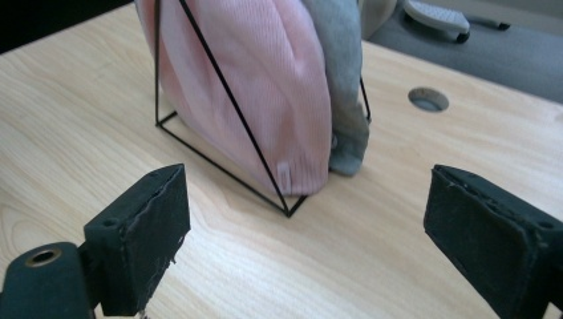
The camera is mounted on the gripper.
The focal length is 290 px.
straight-line distance the pink hat seen at 252,85 to the spot at pixel 425,170	8.0 inches.
straight-line distance the spot at pixel 507,101 to the spot at pixel 263,138	13.2 inches.
straight-line distance the spot at pixel 310,166 to the spot at pixel 397,21	71.4 inches.
straight-line distance the spot at pixel 491,85 to the spot at pixel 323,17	12.7 inches.
